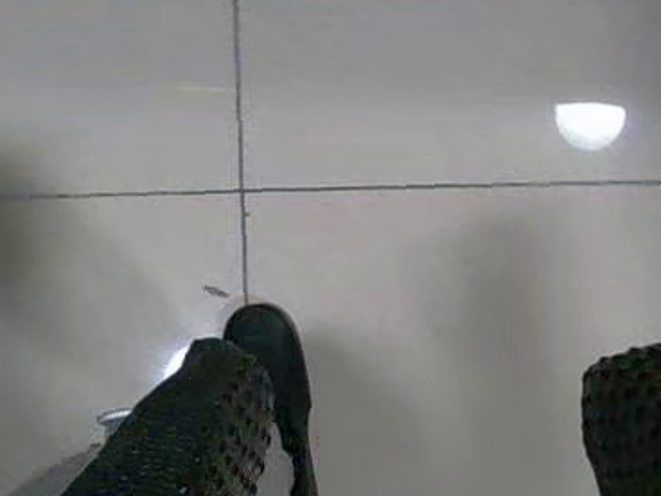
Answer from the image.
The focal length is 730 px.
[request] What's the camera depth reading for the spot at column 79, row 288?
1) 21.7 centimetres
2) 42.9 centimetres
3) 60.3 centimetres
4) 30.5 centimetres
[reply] 3) 60.3 centimetres
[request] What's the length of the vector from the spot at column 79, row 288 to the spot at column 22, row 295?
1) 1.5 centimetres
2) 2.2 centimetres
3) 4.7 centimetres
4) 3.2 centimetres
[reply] 3) 4.7 centimetres
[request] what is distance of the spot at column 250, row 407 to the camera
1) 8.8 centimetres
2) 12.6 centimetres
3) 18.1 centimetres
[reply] 1) 8.8 centimetres
